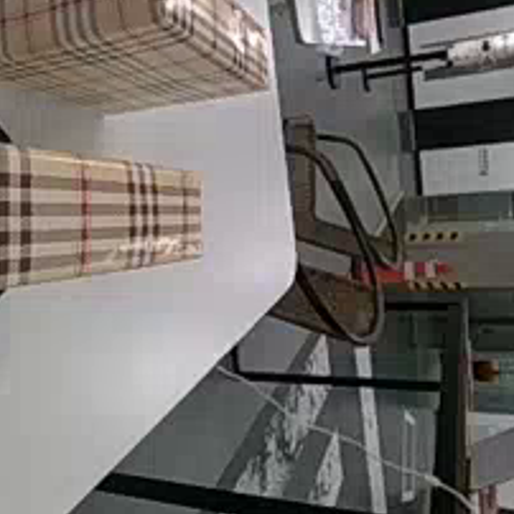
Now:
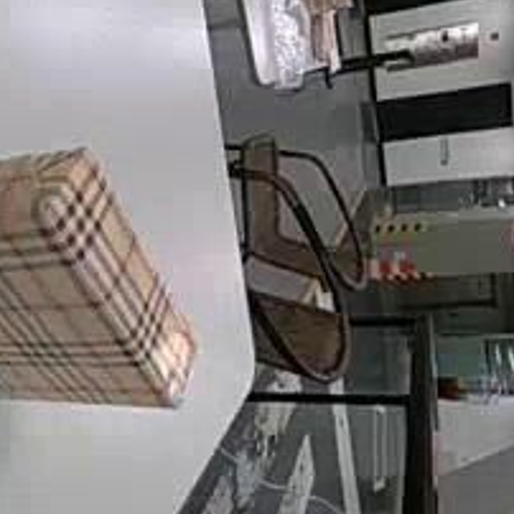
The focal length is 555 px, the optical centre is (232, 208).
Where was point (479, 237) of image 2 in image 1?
out of view
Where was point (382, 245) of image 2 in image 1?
[417, 248]
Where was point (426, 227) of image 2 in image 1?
[463, 236]
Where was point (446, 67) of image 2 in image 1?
[486, 76]
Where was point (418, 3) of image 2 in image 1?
[458, 12]
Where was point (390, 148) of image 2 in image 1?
[427, 157]
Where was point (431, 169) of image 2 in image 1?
[469, 179]
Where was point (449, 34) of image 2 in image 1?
[489, 43]
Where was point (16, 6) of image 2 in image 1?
out of view
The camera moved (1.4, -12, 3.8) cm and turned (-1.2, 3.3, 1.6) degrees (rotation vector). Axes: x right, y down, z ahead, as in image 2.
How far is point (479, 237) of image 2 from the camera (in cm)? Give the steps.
Same point in image 1: out of view, so can't triangulate
Estimated depth: about 771.6 cm
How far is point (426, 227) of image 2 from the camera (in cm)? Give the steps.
Same point in image 1: (463, 236)
Lens distortion: small
Without the rotation = (463, 236) rotated by (1.2, -3.3, -1.6) degrees = (427, 218)
Parallax in y = 218 - 227 = -9 px, too small to triangulate
Estimated depth: about 790.2 cm
